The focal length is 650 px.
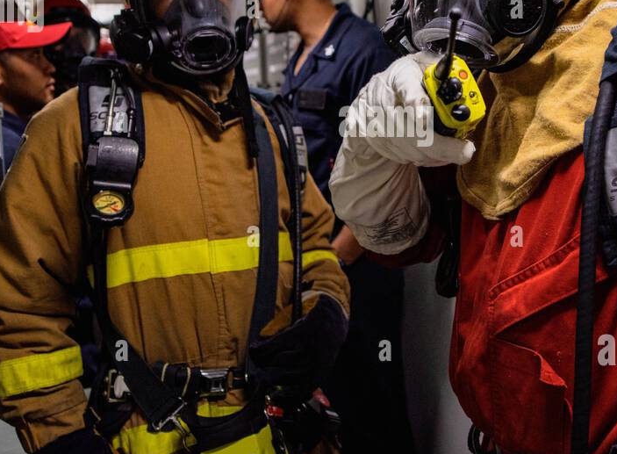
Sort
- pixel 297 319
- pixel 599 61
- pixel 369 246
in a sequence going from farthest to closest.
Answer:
pixel 297 319 → pixel 369 246 → pixel 599 61

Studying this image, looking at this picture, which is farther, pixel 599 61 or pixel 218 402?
pixel 218 402

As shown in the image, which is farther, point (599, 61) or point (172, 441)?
point (172, 441)

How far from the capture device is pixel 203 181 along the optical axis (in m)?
1.78

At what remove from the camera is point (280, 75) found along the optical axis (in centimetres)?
532

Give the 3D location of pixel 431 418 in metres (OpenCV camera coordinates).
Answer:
(0.58, 0.89, 3.10)

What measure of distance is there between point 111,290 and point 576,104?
1.21m

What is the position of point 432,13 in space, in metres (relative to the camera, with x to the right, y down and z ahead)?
(0.25, -0.44, 1.28)

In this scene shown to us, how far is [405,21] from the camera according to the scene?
1.39 meters

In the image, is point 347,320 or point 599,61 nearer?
point 599,61

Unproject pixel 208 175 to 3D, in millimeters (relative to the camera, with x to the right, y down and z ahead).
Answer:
(-264, -142, 1792)

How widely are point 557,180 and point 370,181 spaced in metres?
0.42

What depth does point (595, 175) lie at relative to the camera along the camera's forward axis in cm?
100

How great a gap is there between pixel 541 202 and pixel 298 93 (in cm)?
228

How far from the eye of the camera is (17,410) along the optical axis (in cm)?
166

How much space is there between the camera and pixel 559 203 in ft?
3.67

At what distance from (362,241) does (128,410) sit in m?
0.73

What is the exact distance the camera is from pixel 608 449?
3.56 ft

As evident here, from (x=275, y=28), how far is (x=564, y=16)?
2679 mm

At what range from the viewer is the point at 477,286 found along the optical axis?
128 cm

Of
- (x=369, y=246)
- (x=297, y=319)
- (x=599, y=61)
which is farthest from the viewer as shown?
(x=297, y=319)

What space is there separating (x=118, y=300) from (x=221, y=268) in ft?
0.85

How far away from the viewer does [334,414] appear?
6.32ft
